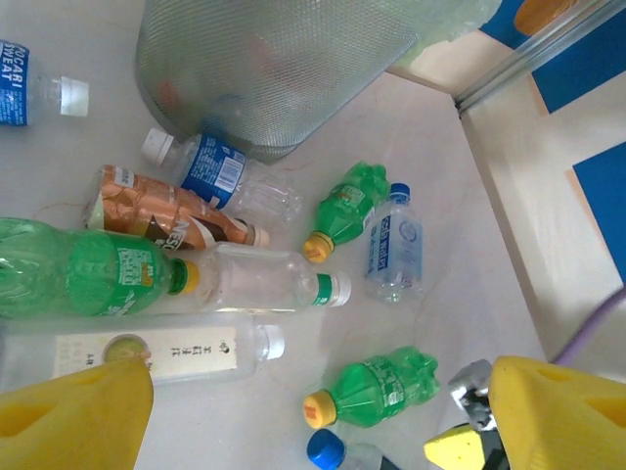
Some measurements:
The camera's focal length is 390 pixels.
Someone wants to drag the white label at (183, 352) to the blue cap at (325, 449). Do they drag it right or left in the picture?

Right.

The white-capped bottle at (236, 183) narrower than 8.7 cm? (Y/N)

Y.

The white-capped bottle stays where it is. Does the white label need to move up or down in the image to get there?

Up.

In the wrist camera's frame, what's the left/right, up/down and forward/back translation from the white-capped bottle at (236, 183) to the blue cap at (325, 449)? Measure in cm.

Right: 8.3 cm, down: 23.6 cm and back: 2.9 cm.

